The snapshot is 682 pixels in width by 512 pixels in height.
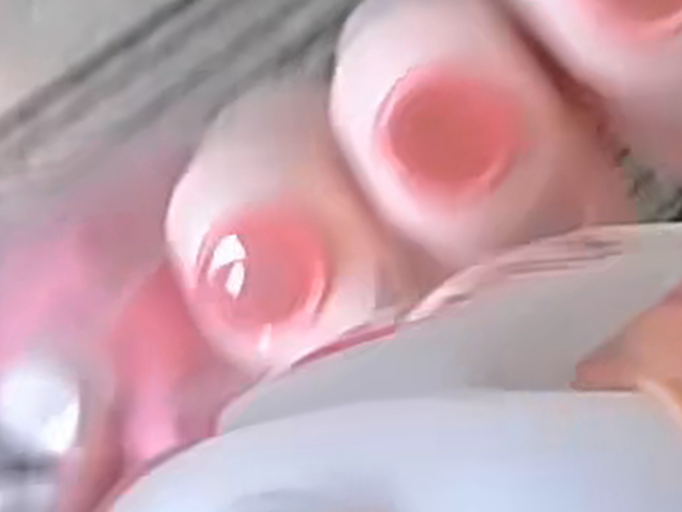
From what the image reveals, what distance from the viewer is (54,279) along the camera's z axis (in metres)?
0.72

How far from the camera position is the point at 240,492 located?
0.32 metres

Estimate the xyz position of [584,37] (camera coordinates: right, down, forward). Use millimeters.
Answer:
(118, -107, 644)

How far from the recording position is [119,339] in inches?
26.44

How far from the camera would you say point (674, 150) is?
30.17 inches

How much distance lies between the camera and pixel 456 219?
0.62 meters

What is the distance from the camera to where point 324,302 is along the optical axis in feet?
2.15

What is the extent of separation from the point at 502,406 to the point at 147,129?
0.52m

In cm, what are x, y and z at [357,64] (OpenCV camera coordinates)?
(0.8, -10.2, 70.1)

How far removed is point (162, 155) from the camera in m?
0.77

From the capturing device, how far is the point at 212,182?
71.7cm

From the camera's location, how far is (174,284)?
2.284ft

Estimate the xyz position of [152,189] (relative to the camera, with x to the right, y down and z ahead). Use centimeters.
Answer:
(-10.8, -3.8, 75.1)
